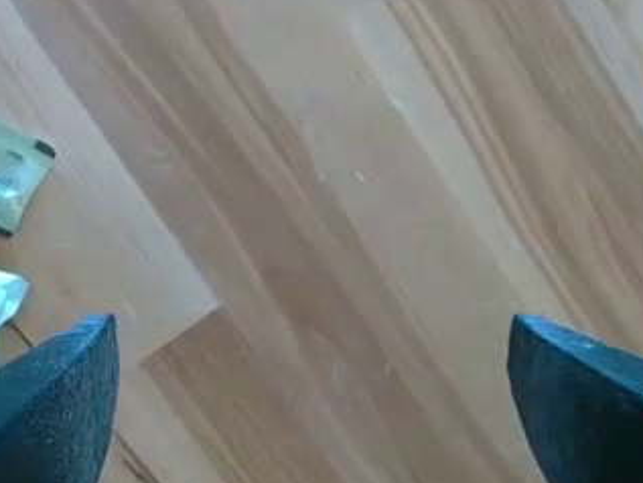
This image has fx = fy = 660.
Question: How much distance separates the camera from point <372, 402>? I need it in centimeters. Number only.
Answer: 23.1

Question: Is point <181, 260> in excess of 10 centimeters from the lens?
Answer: Yes

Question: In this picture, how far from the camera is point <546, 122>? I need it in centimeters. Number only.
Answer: 24.8

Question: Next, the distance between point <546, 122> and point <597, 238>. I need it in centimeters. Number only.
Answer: 4.6

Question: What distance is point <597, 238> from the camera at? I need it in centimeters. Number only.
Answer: 25.3

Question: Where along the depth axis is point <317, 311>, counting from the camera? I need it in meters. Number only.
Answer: 0.226

